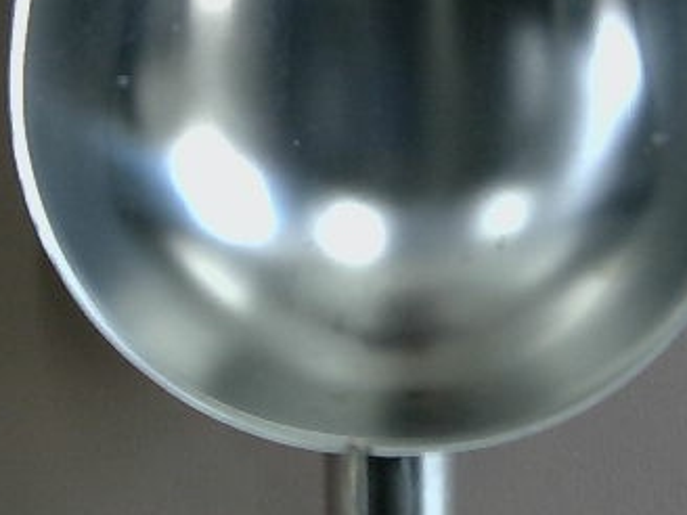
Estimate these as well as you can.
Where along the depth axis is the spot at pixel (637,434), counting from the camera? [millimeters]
It's about 182 mm away.

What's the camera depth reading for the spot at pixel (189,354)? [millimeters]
I'd estimate 130 mm.

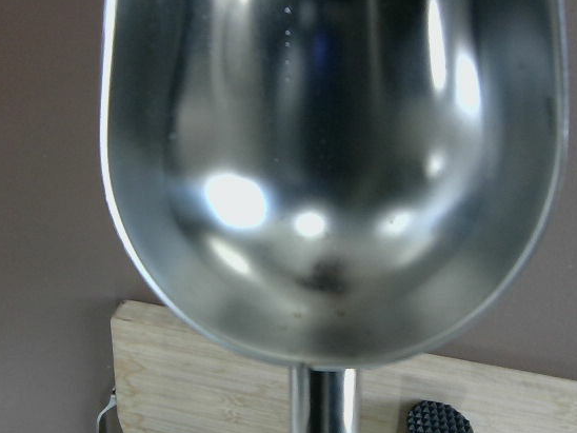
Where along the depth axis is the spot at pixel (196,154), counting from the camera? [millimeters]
It's about 139 mm away.

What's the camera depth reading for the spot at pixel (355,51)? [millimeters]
I'd estimate 137 mm.

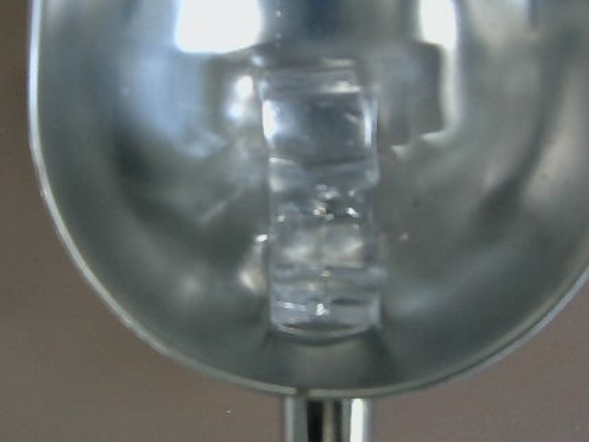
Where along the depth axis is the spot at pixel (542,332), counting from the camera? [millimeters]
It's about 331 mm away.

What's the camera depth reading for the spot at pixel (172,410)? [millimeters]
I'd estimate 322 mm.

